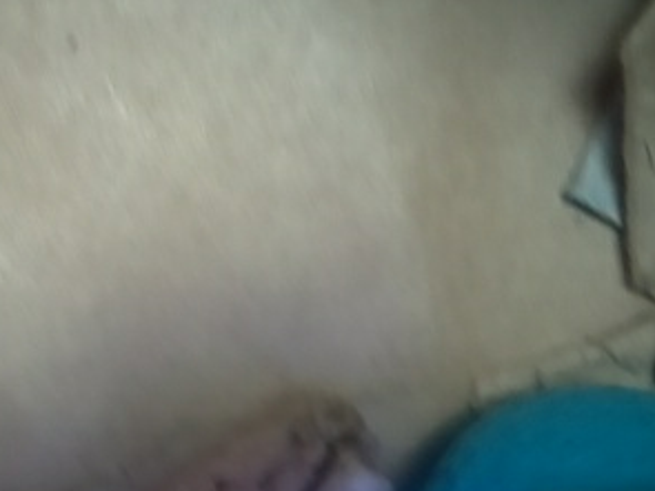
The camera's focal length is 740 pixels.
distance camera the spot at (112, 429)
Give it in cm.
10.4 cm
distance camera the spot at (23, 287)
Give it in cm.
10.2 cm
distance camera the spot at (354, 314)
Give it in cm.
11.1 cm
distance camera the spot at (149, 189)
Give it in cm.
10.7 cm
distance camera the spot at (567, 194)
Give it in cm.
11.7 cm
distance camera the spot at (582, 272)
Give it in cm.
11.7 cm
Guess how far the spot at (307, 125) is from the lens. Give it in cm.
11.1 cm
